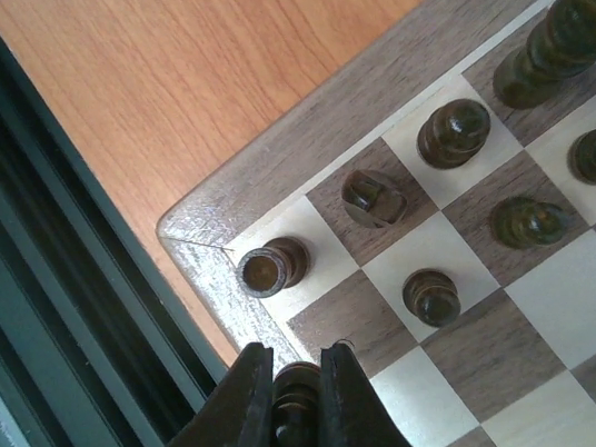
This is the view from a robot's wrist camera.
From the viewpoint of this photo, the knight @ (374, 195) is 102 millimetres away.
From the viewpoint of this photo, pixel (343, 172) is 141 millimetres away.
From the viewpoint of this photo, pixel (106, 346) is 192 millimetres away.
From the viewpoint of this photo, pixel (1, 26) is 191 millimetres away.
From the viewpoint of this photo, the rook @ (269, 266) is 115 millimetres away.
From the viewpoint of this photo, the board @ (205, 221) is 150 millimetres away.
